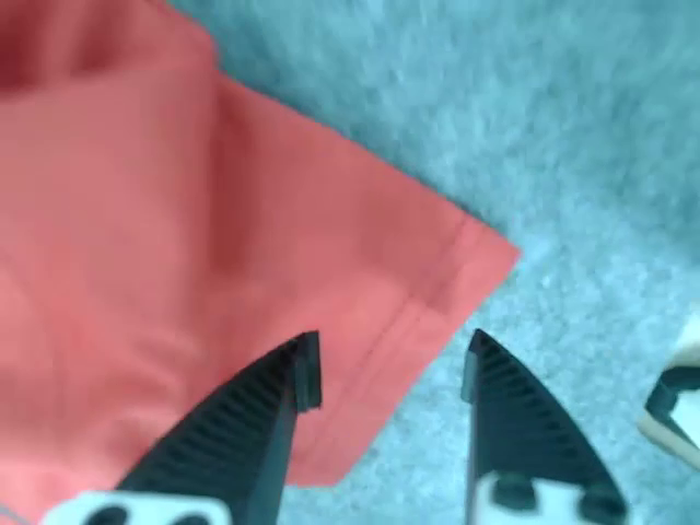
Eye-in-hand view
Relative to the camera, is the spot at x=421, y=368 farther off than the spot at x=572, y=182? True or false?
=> true
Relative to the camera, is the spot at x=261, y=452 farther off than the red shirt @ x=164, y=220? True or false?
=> false
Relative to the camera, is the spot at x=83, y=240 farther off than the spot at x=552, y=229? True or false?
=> false
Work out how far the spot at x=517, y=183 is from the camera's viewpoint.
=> about 127 mm
